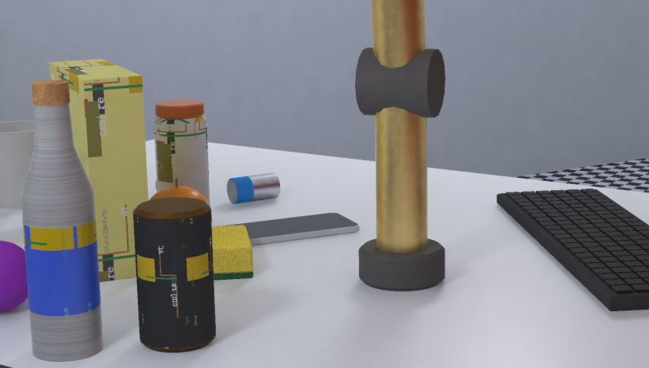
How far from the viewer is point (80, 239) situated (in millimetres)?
1031

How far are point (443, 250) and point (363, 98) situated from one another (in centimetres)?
17.3

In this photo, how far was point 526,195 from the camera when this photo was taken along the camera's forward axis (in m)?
1.536

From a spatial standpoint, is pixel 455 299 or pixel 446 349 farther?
pixel 455 299

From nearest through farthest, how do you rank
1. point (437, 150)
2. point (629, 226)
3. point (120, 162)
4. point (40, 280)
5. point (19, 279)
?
point (40, 280) < point (19, 279) < point (120, 162) < point (629, 226) < point (437, 150)

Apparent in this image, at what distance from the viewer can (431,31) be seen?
14.942 feet

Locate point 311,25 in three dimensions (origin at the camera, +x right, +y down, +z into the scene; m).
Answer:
(-0.046, -0.547, 4.317)

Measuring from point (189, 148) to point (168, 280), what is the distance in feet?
1.332

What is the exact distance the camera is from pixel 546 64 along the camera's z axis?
4.832 metres

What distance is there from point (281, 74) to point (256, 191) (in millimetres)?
2734

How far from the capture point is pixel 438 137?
4654 mm

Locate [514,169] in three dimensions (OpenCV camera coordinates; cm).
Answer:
(74.0, -5.8, 485.2)

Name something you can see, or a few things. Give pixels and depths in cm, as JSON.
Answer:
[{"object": "battery", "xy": [253, 188], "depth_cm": 158.8}, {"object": "can", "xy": [174, 274], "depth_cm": 104.2}]

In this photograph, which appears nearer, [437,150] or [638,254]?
[638,254]

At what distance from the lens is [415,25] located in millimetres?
1174

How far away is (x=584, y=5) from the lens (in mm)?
4869

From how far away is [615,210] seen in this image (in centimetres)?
145.0

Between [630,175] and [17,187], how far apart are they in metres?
3.617
